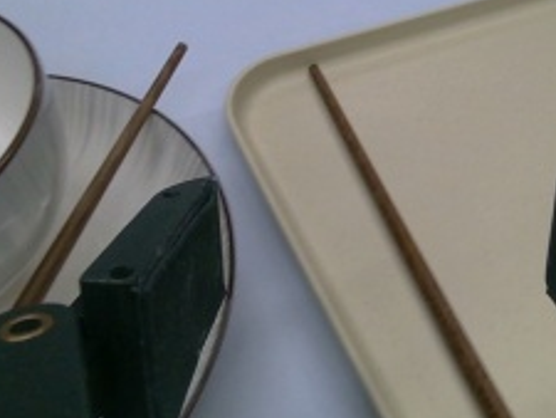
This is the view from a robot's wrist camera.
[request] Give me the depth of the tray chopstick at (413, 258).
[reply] Close to 19.1 centimeters.
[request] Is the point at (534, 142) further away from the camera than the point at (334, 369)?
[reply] yes
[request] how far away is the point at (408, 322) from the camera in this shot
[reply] 17.9 centimeters, roughly.
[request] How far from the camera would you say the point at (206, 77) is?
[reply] Close to 25.7 centimeters.
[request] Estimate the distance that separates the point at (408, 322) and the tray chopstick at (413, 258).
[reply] Around 2.4 centimeters, point to point.
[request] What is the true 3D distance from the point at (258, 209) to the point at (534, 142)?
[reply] 12.4 centimeters
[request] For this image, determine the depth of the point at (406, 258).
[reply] Around 19.3 centimeters.
